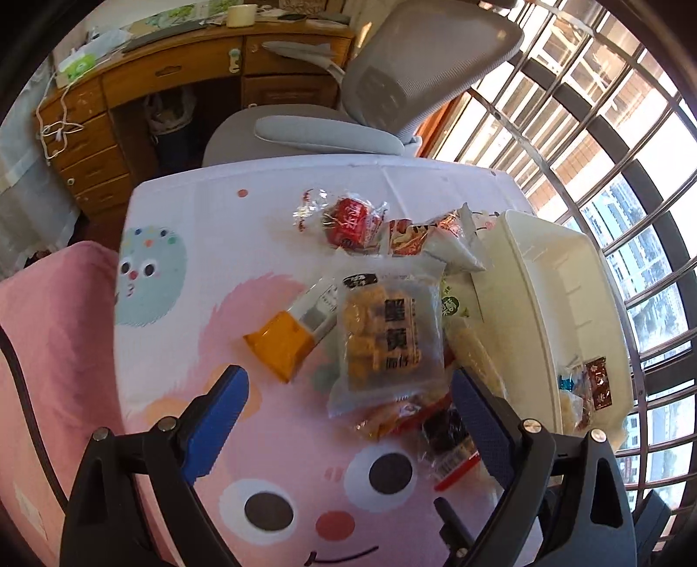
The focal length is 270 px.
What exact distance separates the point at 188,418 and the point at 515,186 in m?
0.599

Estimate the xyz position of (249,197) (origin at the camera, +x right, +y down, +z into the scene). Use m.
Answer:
(-0.110, -0.112, 0.277)

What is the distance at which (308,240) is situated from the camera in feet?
0.888

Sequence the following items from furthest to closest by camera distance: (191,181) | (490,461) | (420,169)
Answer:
(420,169) > (191,181) > (490,461)

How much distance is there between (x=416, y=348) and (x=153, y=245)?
27.9 centimetres

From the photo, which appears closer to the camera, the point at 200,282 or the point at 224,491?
the point at 224,491

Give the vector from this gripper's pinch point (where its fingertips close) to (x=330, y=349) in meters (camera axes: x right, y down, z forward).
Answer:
(-0.014, 0.012, 0.102)

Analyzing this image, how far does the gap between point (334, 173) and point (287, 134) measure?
0.288 ft

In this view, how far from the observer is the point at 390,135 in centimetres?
37.7

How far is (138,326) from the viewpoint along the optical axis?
7.73 inches

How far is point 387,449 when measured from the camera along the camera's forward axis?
0.207m

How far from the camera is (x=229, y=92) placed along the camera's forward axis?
700 millimetres

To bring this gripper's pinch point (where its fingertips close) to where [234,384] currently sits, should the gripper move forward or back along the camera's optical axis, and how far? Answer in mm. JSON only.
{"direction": "back", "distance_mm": 31}

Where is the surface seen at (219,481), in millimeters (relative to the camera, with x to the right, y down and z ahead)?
(-106, 155, 165)

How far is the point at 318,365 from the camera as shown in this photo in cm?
22.5

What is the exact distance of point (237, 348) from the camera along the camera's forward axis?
21.4cm

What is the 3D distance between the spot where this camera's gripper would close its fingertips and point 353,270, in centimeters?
9.1

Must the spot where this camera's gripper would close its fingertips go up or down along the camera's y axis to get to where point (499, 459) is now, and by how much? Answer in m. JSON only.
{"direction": "down", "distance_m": 0.019}

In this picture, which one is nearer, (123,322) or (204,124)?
(123,322)

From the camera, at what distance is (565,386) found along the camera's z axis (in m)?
0.250

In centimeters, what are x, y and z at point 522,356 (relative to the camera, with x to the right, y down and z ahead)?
(16.8, 5.8, 21.2)

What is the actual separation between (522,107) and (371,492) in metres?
0.796

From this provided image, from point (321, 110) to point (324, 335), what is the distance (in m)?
0.797

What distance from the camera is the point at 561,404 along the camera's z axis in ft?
0.741

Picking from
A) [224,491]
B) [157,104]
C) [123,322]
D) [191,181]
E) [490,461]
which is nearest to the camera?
[490,461]

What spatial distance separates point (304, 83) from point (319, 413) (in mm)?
965

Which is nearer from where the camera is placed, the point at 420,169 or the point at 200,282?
the point at 200,282
